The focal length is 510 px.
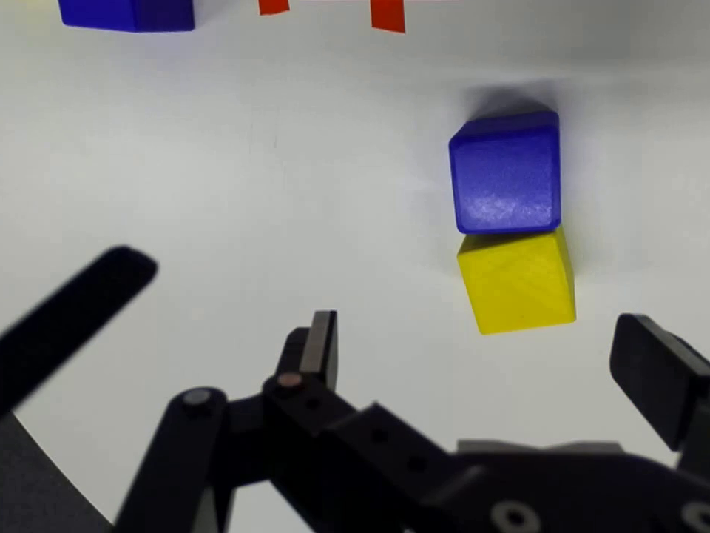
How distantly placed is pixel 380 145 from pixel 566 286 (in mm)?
133

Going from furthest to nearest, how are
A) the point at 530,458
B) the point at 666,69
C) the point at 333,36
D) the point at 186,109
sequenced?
the point at 186,109 > the point at 333,36 > the point at 666,69 > the point at 530,458

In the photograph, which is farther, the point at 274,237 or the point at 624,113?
the point at 274,237

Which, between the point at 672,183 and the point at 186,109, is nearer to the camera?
the point at 672,183

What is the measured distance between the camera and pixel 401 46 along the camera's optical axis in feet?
0.90

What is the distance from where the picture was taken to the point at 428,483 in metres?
0.08

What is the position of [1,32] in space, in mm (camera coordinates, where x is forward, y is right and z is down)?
(365, -248, -165)

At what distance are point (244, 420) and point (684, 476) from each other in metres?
0.08

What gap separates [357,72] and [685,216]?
192 mm

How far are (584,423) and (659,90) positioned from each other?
20.8 centimetres

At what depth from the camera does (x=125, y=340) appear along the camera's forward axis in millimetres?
456

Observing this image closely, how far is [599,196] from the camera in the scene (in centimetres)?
26.8

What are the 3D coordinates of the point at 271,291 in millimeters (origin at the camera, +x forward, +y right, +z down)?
(374, -61, 18)

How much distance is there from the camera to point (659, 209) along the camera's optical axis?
261mm

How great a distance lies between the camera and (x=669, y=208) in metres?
0.26

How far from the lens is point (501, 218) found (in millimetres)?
240

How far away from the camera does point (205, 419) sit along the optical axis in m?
0.10

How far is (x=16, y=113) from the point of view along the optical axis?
1.288 feet

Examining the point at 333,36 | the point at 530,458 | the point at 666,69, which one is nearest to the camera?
the point at 530,458

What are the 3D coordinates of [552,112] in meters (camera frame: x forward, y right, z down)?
(0.252, 0.100, -0.078)

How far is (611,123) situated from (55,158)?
387mm

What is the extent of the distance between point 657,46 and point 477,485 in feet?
0.80

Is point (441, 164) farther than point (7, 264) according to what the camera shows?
No
